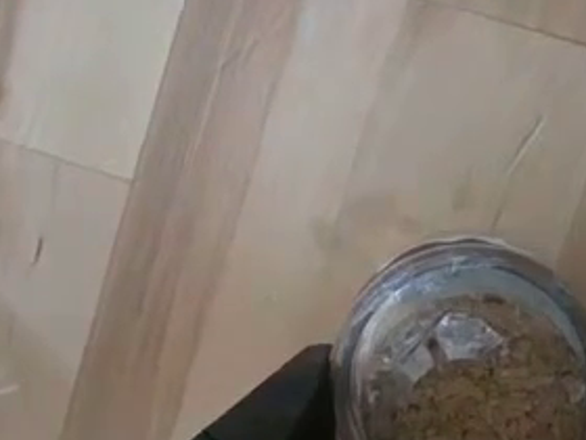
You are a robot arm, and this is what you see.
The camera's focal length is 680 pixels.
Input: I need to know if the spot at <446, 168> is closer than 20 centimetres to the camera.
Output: yes
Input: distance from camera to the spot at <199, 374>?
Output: Somewhere near 15.3 centimetres.
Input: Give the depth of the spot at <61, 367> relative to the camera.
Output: 16.2 centimetres or so.
